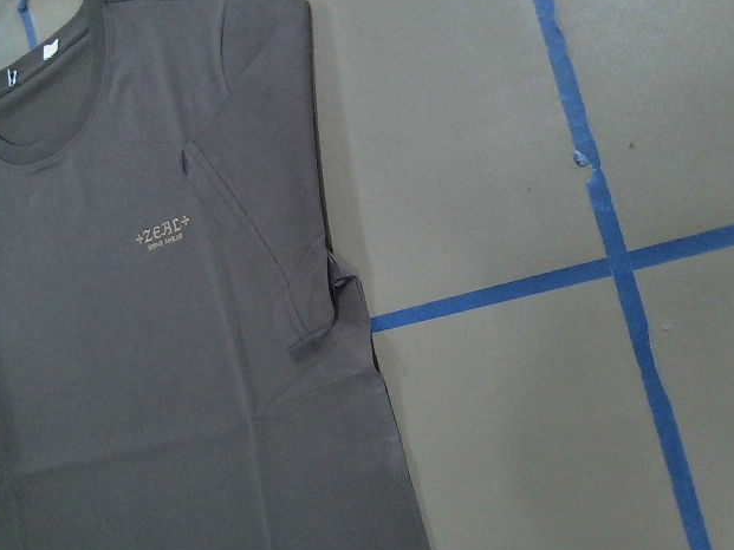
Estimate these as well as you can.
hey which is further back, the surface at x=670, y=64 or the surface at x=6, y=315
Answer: the surface at x=6, y=315
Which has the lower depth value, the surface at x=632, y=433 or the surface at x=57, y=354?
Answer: the surface at x=632, y=433
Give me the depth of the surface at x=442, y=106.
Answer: roughly 32.3 cm
